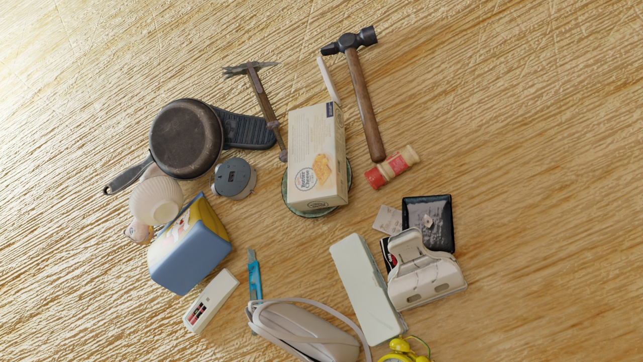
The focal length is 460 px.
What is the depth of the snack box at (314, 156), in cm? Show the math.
Opposite edges: (313, 105), (318, 209)
Actual size across the view ≈ 20.6 cm
Size in pixels = √((318 − 313)² + (209 − 105)²) = 104 px
Depth = focal length × actual size ÷ size in pixels = 460 × 20.6 ÷ 104 = 91.1 cm
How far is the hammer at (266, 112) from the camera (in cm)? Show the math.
Opposite edges: (273, 61), (284, 162)
Actual size across the view ≈ 23.1 cm
Size in pixels = √((284 − 273)² + (162 − 61)²) = 102 px
Depth = focal length × actual size ÷ size in pixels = 460 × 23.1 ÷ 102 = 104.2 cm
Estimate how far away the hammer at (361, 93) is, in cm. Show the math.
Opposite edges: (330, 43), (385, 158)
Actual size across the view ≈ 27.3 cm
Size in pixels = √((385 − 330)² + (158 − 43)²) = 127 px
Depth = focal length × actual size ÷ size in pixels = 460 × 27.3 ÷ 127 = 98.9 cm
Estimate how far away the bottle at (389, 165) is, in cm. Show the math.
Opposite edges: (368, 182), (416, 151)
Actual size across the view ≈ 11.0 cm
Size in pixels = √((416 − 368)² + (182 − 151)²) = 57 px
Depth = focal length × actual size ÷ size in pixels = 460 × 11.0 ÷ 57 = 88.8 cm
